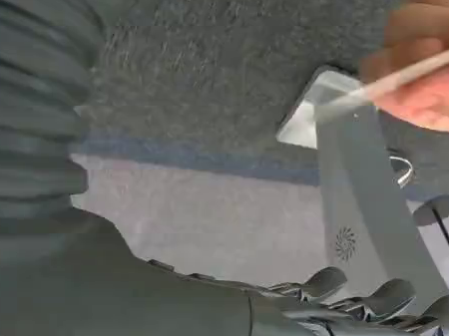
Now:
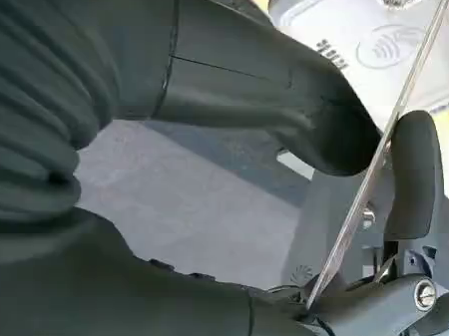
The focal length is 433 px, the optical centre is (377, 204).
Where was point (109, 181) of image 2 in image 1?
[137, 236]
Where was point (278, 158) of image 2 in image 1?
[279, 138]
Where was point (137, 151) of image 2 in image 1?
[143, 192]
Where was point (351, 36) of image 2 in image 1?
out of view
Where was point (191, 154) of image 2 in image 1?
[194, 173]
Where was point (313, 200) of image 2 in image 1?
[326, 160]
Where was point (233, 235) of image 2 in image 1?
[286, 245]
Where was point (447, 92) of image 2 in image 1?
out of view
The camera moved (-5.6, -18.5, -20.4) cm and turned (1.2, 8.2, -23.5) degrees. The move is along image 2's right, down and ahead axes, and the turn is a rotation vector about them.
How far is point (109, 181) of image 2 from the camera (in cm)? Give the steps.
In image 1: (137, 236)
Lens distortion: small
With the camera's turn undone = (137, 236) rotated by (-1.2, -8.2, 23.5) degrees = (56, 127)
Disparity in y = 127 − 181 = -54 px
Pixels from centre = 127 − 204 = -77 px
Depth = (focal length × move down − pixels from centre × move ahead) ÷ disparity = (433 × (-18.5) − (-77) × (-20.4)) ÷ (-54) = (-8010.5 − 1570.8) ÷ (-54) = -9581.3 ÷ (-54) = 177.4 cm
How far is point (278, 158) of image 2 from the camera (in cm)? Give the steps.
In image 1: (279, 138)
Lens distortion: small
With the camera's turn undone = (279, 138) rotated by (-1.2, -8.2, 23.5) degrees = (248, 97)
Disparity in y = 97 − 158 = -61 px
Pixels from centre = 97 − 204 = -107 px
Depth = (focal length × move down − pixels from centre × move ahead) ÷ disparity = (433 × (-18.5) − (-107) × (-20.4)) ÷ (-61) = (-8010.5 − 2182.8) ÷ (-61) = -10193.3 ÷ (-61) = 167.1 cm
